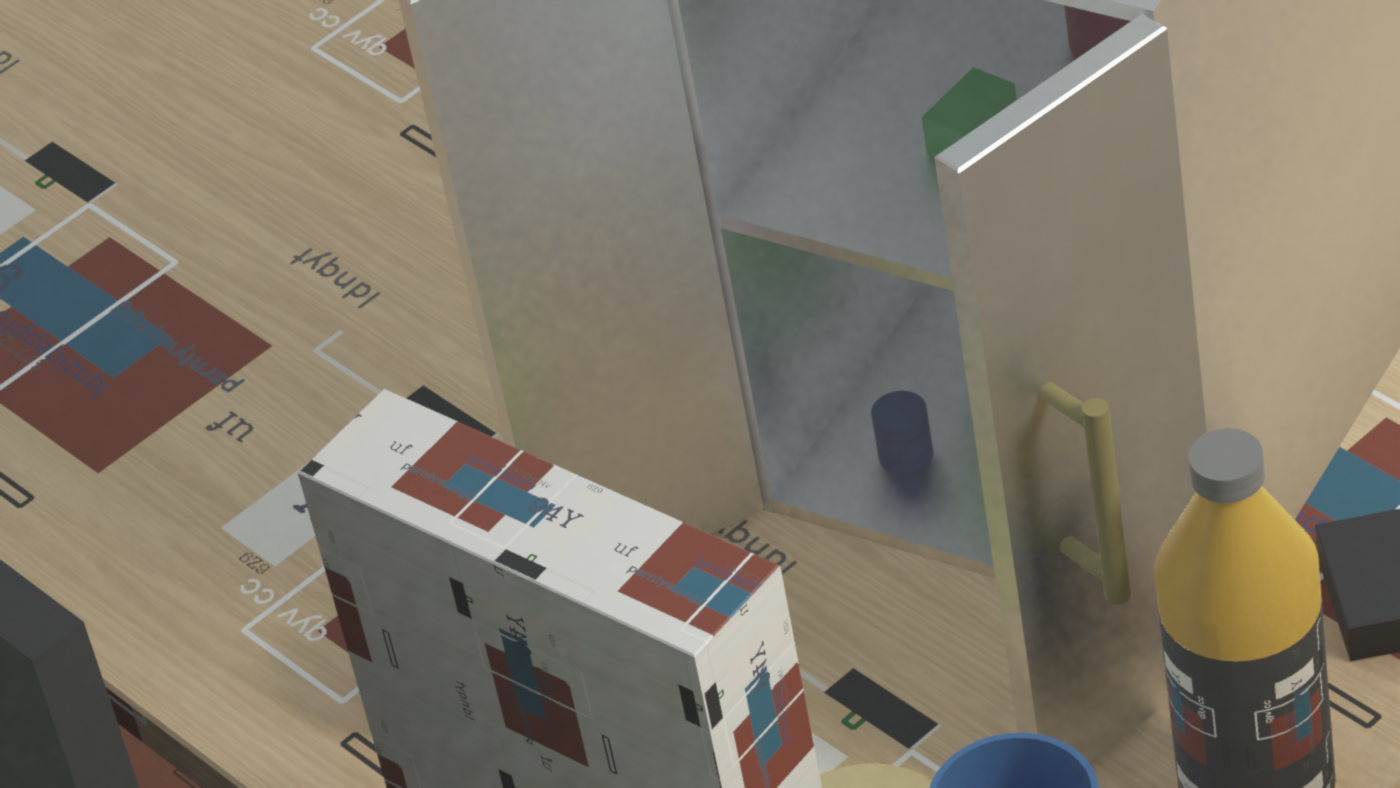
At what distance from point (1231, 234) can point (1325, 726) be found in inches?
8.36

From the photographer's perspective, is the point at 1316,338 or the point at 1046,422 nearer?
the point at 1046,422

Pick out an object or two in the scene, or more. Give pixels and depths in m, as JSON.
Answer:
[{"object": "cylinder", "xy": [902, 432], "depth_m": 2.255}, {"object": "bottle", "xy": [1243, 630], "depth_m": 1.985}]

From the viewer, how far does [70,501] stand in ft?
7.721

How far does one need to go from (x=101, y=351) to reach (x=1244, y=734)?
2.234 feet

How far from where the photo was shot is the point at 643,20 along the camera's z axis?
2.065 m

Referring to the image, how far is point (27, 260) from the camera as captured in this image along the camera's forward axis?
248.6 cm

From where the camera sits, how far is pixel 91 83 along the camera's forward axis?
2.582 meters

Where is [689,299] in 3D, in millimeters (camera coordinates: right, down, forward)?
(-5, -42, 2175)

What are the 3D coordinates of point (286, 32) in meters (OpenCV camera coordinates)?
(-0.221, -0.193, 2.590)

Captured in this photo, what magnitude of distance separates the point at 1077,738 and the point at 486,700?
29.5 cm

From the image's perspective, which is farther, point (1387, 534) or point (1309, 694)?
point (1387, 534)

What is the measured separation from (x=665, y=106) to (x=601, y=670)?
31.2 cm

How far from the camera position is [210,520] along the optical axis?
2.330 metres

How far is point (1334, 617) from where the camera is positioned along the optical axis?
2182 millimetres

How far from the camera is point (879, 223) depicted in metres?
2.130

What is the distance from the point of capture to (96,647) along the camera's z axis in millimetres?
2279

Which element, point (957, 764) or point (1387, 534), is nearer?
point (957, 764)
